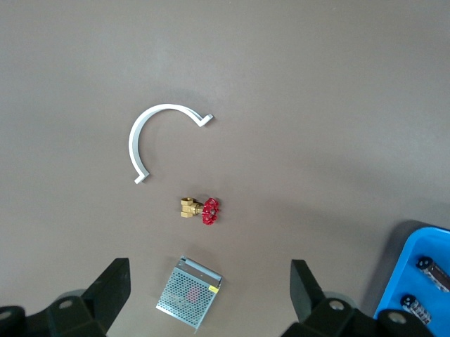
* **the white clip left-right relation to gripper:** Left
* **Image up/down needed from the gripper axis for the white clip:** Up
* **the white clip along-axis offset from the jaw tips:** 370 millimetres
